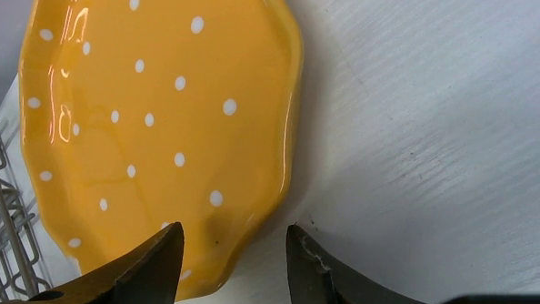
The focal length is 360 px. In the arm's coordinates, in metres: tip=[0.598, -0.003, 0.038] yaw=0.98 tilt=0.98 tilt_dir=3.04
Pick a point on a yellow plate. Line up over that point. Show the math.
Yellow plate: pixel (159, 77)
Spot straight below the gripper: (236, 233)
Error right in the image ≈ -0.048 m
Error up in the image ≈ 0.072 m
Image right, in the arm's axes = (cos(yaw), sin(yaw)) = (cos(0.98), sin(0.98)) = (0.557, 0.830)
Image up, in the arm's axes = (-sin(yaw), cos(yaw)) = (-0.830, 0.557)
Move = error right * image right + error up * image up = -0.048 * (0.557, 0.830) + 0.072 * (-0.830, 0.557) = (-0.086, 0.000) m
New position = tip + move = (0.598, -0.003) + (-0.086, 0.000) = (0.512, -0.003) m
Length of the move = sqrt((-0.086)^2 + 0.000^2) = 0.086 m
Lined up before the move (within 0.02 m)? 0.086 >= 0.02, so no
